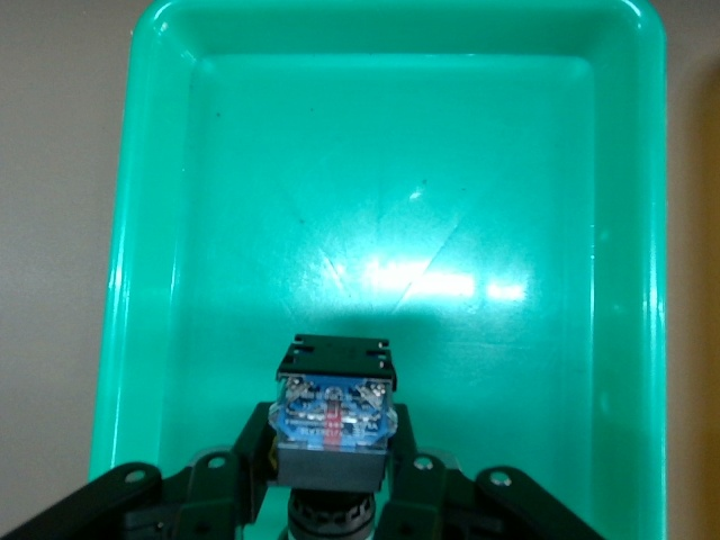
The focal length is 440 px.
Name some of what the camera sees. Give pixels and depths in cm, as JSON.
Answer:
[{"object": "black-and-blue button", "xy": [334, 423], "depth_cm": 12.2}, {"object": "green tray", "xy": [529, 135], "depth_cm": 22.0}]

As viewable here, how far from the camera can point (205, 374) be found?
8.71 inches

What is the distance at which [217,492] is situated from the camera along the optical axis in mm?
103

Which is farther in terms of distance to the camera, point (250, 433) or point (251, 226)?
point (251, 226)

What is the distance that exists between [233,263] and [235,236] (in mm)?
14

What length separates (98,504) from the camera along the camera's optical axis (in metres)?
0.10

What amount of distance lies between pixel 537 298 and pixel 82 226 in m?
0.24

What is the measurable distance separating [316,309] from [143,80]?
5.48 inches

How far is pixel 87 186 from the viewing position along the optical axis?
0.23 m

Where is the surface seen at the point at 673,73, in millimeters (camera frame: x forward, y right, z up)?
(217, 156, 100)

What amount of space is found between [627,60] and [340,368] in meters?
0.20

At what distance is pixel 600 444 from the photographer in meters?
0.20

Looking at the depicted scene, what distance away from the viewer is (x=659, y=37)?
0.640ft

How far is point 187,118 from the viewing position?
0.23 metres

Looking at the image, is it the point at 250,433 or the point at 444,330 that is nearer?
the point at 250,433

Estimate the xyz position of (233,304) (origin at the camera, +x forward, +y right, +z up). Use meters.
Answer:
(0.223, -0.066, -0.017)

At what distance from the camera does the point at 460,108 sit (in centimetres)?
22.4
